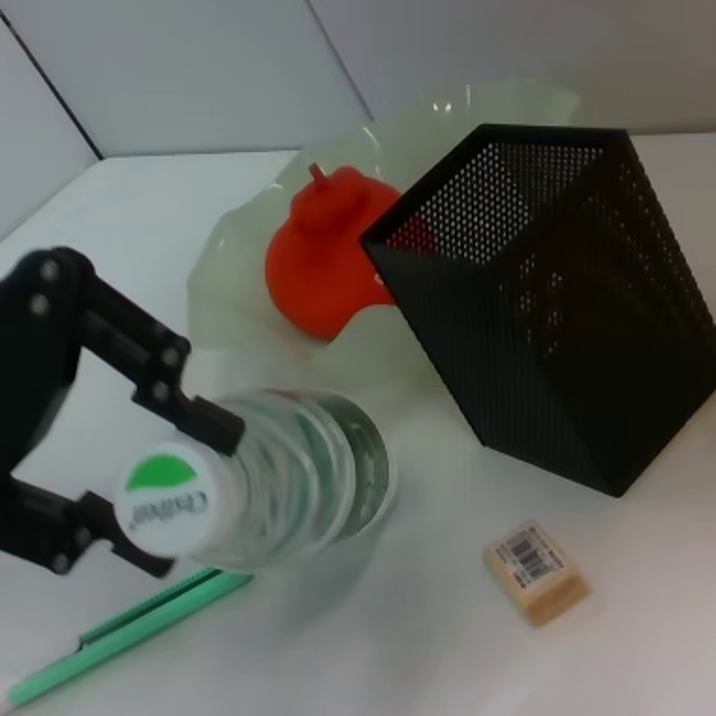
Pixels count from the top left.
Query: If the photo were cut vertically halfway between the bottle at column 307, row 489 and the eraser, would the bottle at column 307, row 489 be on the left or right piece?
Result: left
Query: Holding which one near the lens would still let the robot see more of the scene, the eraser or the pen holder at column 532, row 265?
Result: the eraser
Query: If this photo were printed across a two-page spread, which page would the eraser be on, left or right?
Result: right
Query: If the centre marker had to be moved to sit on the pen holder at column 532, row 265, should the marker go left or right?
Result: right
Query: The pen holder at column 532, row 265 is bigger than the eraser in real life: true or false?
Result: true
